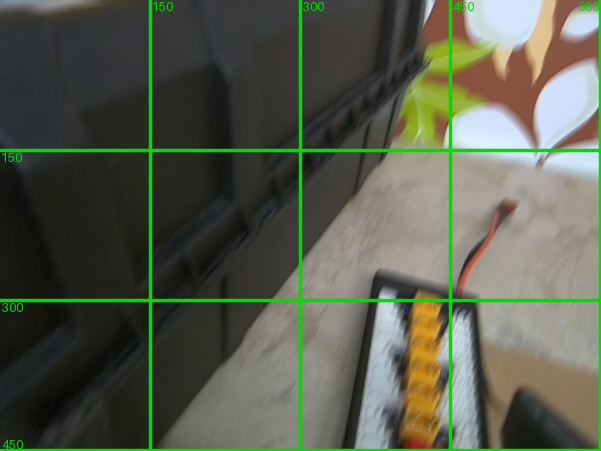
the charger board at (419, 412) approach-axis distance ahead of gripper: 6.4 cm
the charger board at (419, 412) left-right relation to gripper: Right
